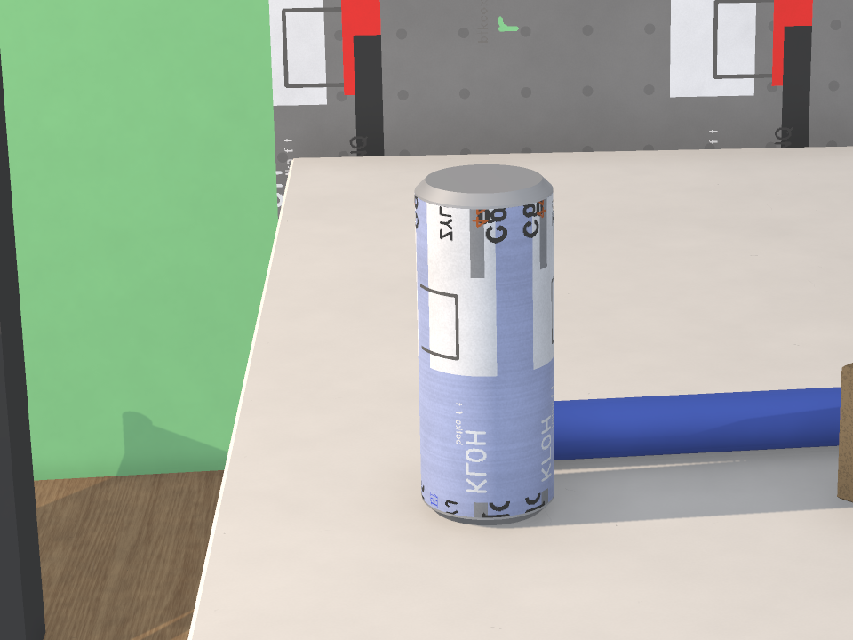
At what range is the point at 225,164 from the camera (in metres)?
3.387

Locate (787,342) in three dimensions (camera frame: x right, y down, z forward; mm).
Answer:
(173, 11, 1114)

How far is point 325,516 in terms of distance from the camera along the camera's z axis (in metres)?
0.920

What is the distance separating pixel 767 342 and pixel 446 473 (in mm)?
267

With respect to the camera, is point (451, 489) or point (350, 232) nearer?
point (451, 489)

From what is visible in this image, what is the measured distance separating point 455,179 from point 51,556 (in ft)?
7.982

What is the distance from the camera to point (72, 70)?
10.907ft

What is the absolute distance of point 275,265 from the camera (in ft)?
4.124

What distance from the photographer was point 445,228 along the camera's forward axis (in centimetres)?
87.1

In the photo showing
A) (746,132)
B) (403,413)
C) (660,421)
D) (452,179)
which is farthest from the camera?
(746,132)

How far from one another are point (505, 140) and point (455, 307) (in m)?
0.617

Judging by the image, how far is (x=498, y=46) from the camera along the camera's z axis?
4.811 ft

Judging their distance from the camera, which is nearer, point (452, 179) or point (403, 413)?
point (452, 179)

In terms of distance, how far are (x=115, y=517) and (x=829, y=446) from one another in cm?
247.0

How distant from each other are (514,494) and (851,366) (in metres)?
0.141

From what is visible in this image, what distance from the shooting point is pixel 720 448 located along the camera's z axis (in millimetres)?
968

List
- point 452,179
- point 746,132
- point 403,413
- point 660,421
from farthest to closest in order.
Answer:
1. point 746,132
2. point 403,413
3. point 660,421
4. point 452,179

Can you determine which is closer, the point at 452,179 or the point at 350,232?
the point at 452,179

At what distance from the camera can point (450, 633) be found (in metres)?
0.816

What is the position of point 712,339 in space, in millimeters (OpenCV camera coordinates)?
(138, 9, 1121)

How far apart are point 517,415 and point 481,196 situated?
0.088 m

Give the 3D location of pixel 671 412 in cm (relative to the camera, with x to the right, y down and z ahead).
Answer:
(10.1, 3.8, 96.1)

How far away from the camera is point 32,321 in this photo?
3431mm
